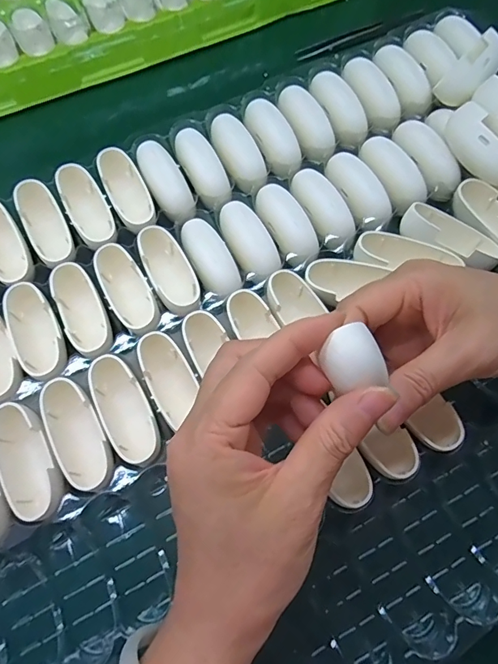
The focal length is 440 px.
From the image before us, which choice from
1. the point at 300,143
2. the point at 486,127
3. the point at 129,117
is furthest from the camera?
the point at 129,117

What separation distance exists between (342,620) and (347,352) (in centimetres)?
16.6

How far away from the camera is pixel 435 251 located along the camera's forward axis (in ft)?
0.947

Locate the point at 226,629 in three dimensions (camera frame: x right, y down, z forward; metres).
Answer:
(-0.008, 0.105, 0.154)

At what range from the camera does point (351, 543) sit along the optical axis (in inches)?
10.04

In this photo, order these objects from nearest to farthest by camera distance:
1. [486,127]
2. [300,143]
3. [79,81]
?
[486,127], [300,143], [79,81]

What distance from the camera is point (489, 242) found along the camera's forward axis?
30.0cm

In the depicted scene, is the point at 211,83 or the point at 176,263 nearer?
the point at 176,263

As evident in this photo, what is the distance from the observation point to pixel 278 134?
0.342 metres

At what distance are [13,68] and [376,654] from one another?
0.477 m

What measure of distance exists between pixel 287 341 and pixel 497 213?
0.776ft

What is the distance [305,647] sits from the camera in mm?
234

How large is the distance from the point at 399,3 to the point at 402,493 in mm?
486

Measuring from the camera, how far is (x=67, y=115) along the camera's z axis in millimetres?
397

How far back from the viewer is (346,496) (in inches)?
10.20

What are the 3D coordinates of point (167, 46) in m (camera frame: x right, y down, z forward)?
(-0.072, -0.253, 0.387)

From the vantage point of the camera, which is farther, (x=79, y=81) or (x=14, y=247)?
(x=79, y=81)

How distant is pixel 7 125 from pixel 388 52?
331 mm

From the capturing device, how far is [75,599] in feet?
0.802

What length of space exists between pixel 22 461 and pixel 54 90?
30.9 centimetres

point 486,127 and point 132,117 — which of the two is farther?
point 132,117

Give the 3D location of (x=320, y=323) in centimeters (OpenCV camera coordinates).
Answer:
(2.9, -0.4, 17.5)

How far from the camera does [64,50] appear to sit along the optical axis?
0.361 meters
